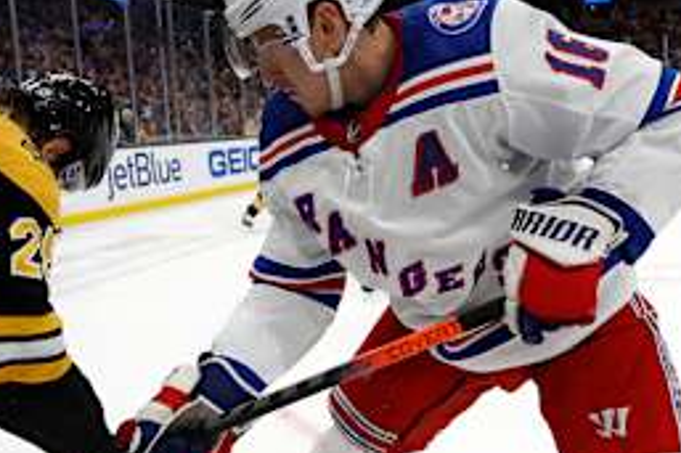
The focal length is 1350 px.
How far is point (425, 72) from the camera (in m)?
2.181
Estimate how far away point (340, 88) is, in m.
2.201
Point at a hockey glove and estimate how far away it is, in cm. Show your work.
Location: (555, 266)
Endpoints: (528, 340), (578, 197)
Span in the image = √((578 - 528)² + (340 - 197)²) = 151 px
Actual span ≈ 23.4 cm
Distance from the camera = focal length · actual span / span in the image = 1350 · 23.4 / 151 = 209.2 cm
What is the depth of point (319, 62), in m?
2.167
